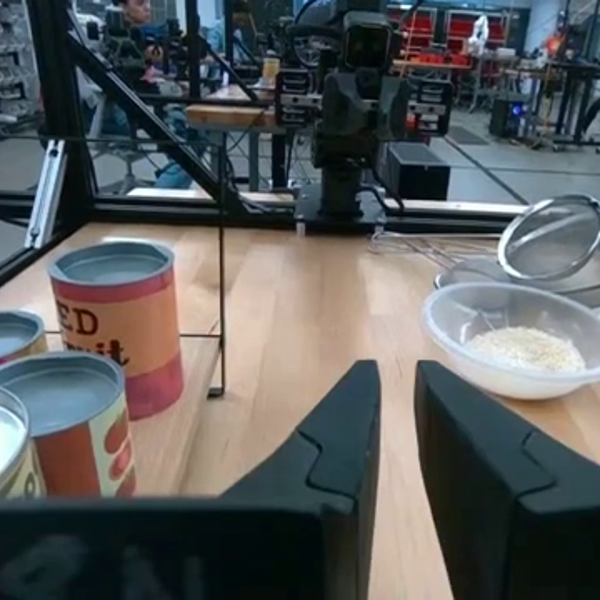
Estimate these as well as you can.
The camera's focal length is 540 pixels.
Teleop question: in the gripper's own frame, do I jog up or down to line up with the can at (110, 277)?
down

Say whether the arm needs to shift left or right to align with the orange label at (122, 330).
left

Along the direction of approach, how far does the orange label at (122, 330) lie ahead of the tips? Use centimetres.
15.8

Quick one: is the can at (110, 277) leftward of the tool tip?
yes

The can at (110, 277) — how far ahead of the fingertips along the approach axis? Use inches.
7.2

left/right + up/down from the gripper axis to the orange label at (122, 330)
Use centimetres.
left: 12.9, down: 5.7

